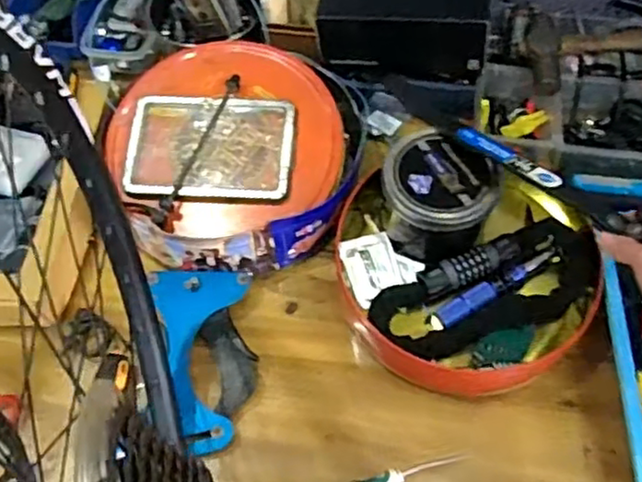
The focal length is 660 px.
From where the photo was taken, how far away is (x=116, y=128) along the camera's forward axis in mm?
785

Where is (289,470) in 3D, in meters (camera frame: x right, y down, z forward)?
(-0.030, 0.225, 0.665)

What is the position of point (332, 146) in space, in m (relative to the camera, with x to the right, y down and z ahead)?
(0.013, -0.109, 0.757)

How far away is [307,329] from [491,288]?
0.670 feet

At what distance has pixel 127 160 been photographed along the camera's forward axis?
2.531 feet

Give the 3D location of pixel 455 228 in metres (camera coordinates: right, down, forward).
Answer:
(0.141, -0.014, 0.690)

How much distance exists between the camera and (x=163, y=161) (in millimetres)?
769

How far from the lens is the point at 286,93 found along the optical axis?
0.777 metres

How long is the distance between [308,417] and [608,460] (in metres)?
0.304

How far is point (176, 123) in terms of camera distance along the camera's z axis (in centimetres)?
78.3

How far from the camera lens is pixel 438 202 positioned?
690mm

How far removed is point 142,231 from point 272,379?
21.5 cm

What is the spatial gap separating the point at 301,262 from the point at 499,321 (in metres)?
0.235

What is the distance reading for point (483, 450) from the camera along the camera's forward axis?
2.176 feet

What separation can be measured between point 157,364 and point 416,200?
0.997 ft

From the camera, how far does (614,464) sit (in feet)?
2.160

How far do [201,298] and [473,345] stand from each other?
29.7 centimetres

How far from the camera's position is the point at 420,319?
718mm
